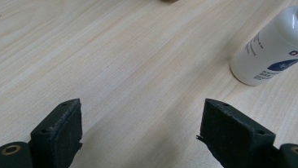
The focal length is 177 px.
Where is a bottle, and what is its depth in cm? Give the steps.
Position in the image: (271, 49)
Edge pixels: (259, 33), (289, 66)
Size in pixels = sqrt((289 - 259)**2 + (66 - 33)**2) = 45 px
True size ~ 2.8 cm
Distance from the camera = focal length * true size / size in pixels = 177 * 2.8 / 45 = 11.0 cm
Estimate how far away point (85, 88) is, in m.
0.13
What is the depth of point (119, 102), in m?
0.13
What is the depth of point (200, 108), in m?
0.13
